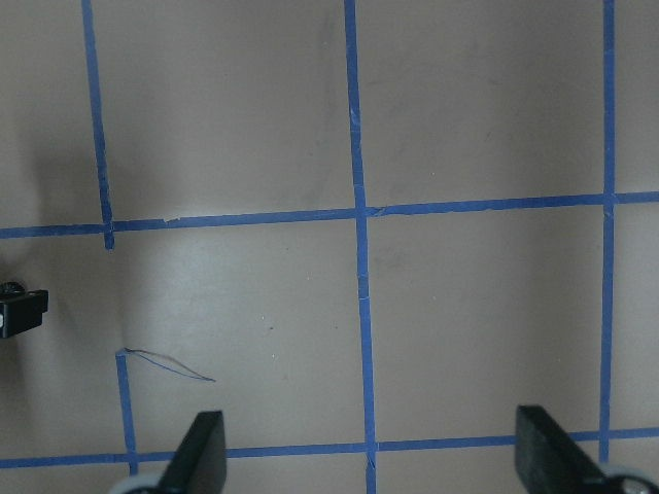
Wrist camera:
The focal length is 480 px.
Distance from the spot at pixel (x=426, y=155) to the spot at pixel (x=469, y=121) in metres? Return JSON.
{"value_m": 0.050}
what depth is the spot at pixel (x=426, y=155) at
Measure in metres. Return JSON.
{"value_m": 0.456}
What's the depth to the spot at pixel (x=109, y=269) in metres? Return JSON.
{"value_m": 0.472}
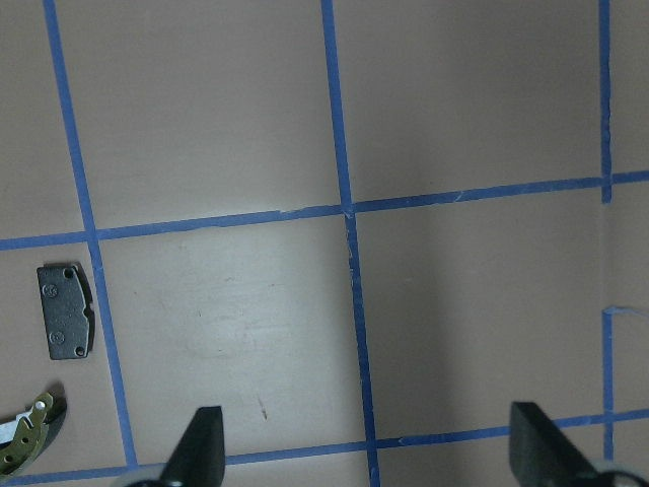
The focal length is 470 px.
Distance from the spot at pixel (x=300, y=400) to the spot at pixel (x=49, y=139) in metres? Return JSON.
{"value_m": 0.339}
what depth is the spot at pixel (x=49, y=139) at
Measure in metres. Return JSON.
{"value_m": 0.425}
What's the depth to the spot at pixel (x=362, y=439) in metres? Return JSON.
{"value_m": 0.474}
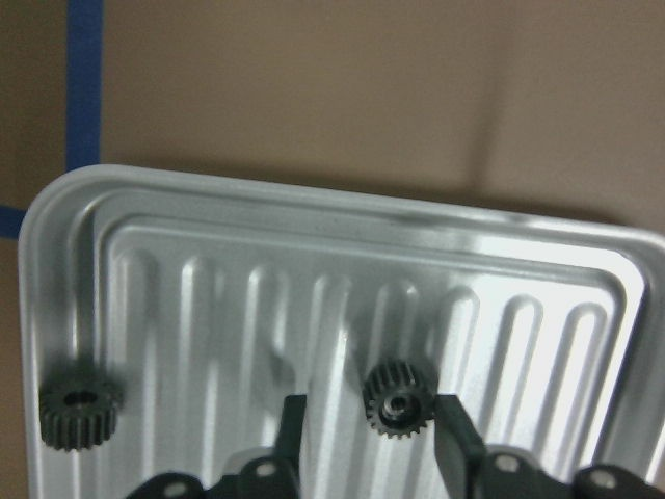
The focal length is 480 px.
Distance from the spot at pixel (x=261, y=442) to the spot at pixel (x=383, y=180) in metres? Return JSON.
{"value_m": 0.097}
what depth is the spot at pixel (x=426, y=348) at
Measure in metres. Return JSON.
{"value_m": 0.155}
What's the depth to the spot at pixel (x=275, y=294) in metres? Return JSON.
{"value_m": 0.151}
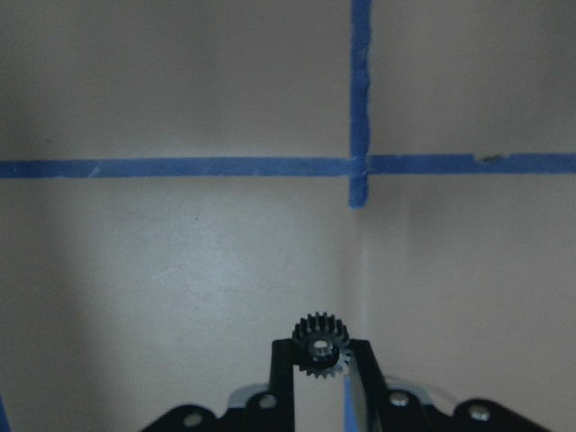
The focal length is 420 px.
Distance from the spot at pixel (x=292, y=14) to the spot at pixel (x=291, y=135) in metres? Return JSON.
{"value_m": 0.055}
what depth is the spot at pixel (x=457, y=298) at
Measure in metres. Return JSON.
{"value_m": 0.226}
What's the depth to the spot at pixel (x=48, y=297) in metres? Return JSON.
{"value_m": 0.255}
